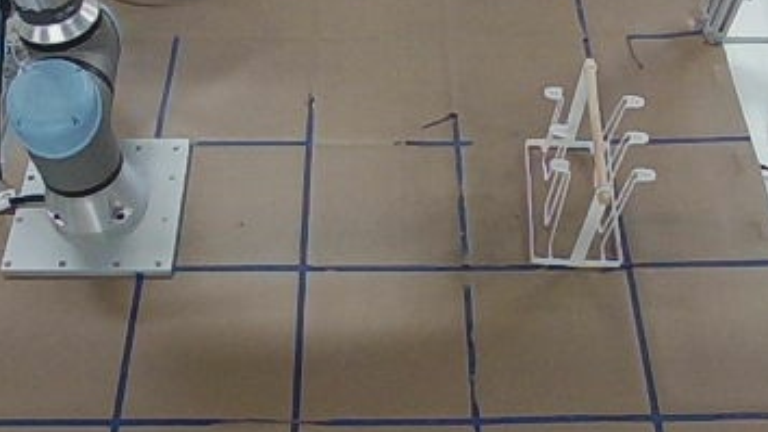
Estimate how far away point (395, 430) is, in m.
1.06
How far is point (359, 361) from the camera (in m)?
1.11
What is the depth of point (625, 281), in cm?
116.3
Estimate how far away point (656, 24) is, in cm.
143.1
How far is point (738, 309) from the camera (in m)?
1.14
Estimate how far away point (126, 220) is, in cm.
118.8
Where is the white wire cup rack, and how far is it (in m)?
(576, 196), 1.234 m
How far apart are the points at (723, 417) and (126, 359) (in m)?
0.81
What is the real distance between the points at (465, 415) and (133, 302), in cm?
50.1
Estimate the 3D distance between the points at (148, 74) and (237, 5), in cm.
22.1
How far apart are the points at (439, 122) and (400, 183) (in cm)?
14.1
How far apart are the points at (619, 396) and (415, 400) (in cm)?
27.4
